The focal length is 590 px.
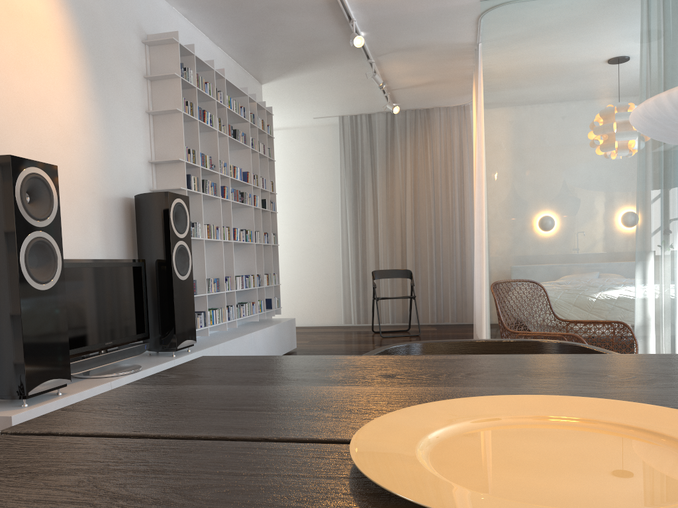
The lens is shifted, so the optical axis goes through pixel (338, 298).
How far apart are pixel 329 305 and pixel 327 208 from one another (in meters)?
1.35

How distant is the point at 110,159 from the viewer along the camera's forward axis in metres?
3.48

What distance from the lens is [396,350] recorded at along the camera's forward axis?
51.2 inches

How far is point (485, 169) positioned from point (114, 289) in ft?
9.25

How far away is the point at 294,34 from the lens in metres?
4.88

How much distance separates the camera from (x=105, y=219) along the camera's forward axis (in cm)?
342

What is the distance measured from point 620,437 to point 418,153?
722 cm

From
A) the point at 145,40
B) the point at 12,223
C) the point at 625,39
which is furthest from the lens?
the point at 625,39

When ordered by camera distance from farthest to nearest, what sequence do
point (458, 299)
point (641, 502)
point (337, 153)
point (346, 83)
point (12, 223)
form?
1. point (337, 153)
2. point (458, 299)
3. point (346, 83)
4. point (12, 223)
5. point (641, 502)

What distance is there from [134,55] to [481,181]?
3.04 m

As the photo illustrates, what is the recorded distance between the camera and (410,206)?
7474mm

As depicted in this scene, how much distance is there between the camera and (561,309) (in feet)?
14.4

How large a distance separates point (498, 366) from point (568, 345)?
0.37 meters

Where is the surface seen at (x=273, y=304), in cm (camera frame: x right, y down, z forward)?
(-64, 6, 572)

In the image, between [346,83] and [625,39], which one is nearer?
[625,39]

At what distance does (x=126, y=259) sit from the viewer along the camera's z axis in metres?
3.28

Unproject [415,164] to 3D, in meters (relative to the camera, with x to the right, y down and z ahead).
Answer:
(0.97, -1.70, 7.45)

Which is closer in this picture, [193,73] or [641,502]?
[641,502]

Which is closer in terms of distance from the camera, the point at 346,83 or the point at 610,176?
the point at 610,176

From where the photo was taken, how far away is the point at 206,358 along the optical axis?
1157 millimetres

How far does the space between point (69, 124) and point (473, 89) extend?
4119mm

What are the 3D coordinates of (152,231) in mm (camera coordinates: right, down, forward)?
(-1124, -399, 3531)

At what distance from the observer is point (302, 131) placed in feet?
26.5
